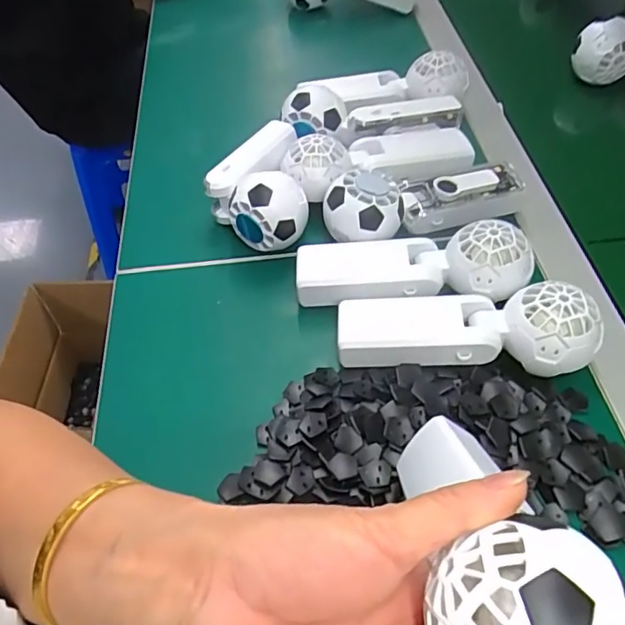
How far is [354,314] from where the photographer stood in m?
0.386

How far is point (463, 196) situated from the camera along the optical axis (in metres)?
0.456

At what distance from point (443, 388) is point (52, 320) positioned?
35.67 inches

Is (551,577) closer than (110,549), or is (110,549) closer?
(551,577)

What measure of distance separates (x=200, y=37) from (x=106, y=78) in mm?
415

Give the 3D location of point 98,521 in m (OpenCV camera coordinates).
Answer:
(-0.079, 0.078, 0.197)

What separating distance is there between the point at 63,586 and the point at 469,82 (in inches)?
21.51

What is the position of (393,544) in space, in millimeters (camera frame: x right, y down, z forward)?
(26, 74, 171)

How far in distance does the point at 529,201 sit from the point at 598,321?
0.506 ft

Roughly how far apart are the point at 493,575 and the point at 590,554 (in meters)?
0.033

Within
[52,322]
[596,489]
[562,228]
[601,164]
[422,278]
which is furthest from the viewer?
[52,322]

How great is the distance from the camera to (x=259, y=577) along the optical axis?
166 mm

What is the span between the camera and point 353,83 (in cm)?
56.2

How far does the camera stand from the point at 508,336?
0.363m

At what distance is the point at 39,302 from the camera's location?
1011 millimetres

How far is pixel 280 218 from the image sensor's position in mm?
420

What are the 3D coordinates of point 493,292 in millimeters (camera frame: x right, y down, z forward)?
(130, -14, 392)

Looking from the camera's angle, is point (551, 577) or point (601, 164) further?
point (601, 164)

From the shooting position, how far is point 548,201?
0.476 m

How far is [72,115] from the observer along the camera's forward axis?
3.647 feet

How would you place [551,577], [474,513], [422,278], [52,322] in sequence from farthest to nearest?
[52,322]
[422,278]
[474,513]
[551,577]

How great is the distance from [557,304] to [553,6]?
0.683 metres
